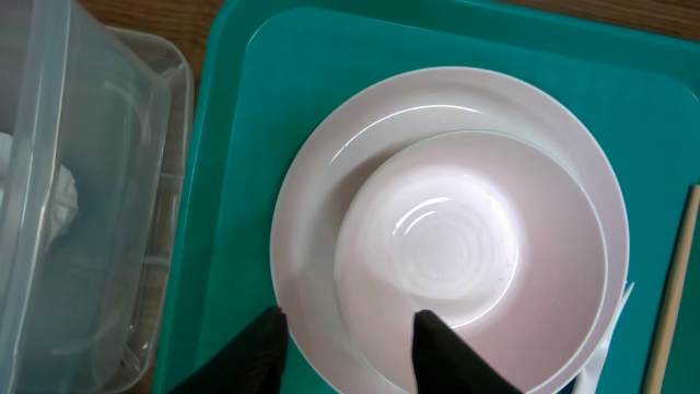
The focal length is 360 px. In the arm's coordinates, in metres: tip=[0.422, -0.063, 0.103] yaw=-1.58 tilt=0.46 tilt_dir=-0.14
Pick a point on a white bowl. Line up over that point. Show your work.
White bowl: at (473, 240)
Spot straight below the gripper: (338, 267)
Offset right in the image ≈ 0.072 m
Offset up in the image ≈ 0.012 m
Image right, in the arm's axes = (cos(yaw), sin(yaw)) = (cos(-1.58), sin(-1.58)) = (-0.009, -1.000)
Image up, in the arm's axes = (-sin(yaw), cos(yaw)) = (1.000, -0.009)
Move = offset right × image right + offset up × image up = 0.072 × (-0.009, -1.000) + 0.012 × (1.000, -0.009) = (0.011, -0.072) m
New position = tip + move = (0.422, -0.063) + (0.011, -0.072) = (0.433, -0.135) m
Length of the move = √(0.011² + (-0.072)²) = 0.073 m
Lined up before the move (within 0.02 m)? 0.073 ≥ 0.02, so no
